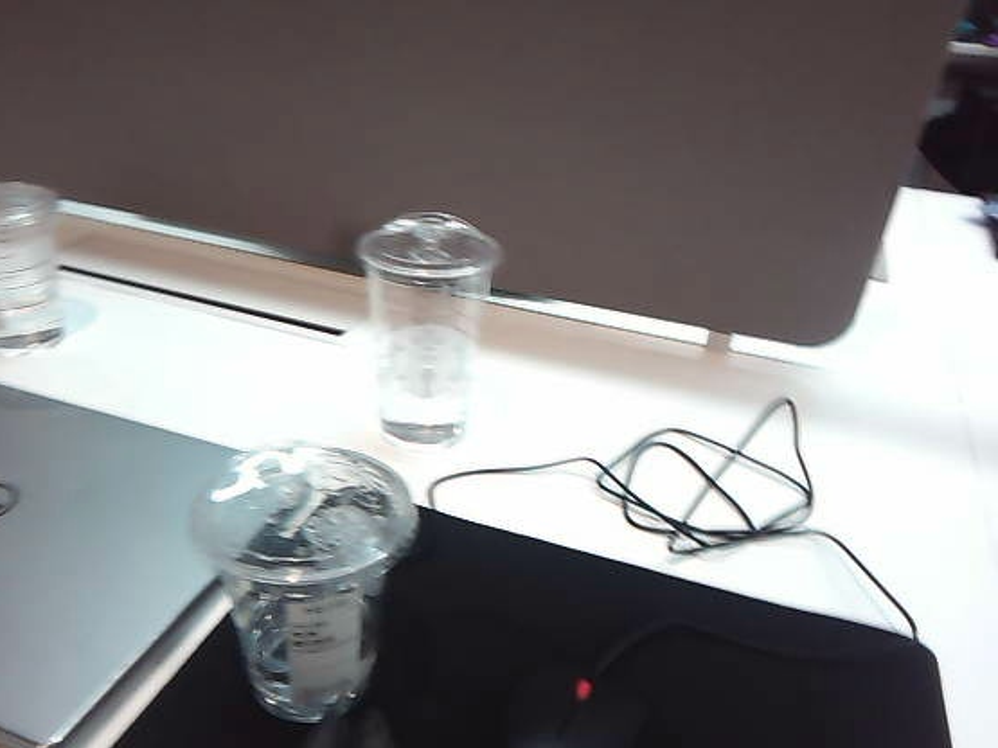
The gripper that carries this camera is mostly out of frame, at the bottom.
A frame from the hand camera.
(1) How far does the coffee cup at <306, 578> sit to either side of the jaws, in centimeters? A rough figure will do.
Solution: Best guess: 4 centimeters to the left.
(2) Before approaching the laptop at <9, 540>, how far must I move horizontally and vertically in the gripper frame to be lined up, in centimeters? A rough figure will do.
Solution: Move 24 centimeters to the left and 21 centimeters down.
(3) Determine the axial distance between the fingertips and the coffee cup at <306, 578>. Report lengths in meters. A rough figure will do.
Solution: Approximately 0.18 meters.
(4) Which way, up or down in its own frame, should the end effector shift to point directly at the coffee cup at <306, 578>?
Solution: You'd move down.
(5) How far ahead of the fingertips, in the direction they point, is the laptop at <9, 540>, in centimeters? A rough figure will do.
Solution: 29 centimeters.
